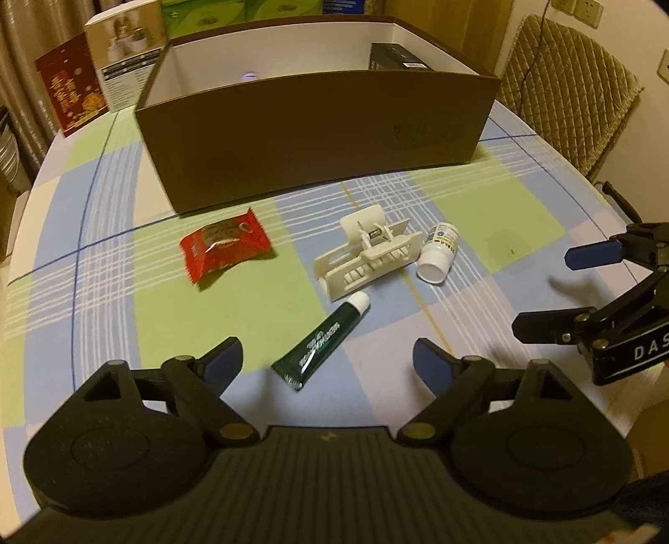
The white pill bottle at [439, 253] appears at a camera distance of 0.23 metres.
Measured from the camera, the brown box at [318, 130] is 0.25 metres away.
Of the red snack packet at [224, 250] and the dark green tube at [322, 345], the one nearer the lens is the dark green tube.
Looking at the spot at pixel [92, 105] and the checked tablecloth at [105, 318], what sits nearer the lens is the checked tablecloth at [105, 318].
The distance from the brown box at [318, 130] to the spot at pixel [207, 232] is 0.12 metres.
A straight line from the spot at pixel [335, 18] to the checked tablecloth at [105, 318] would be 0.47 metres long.
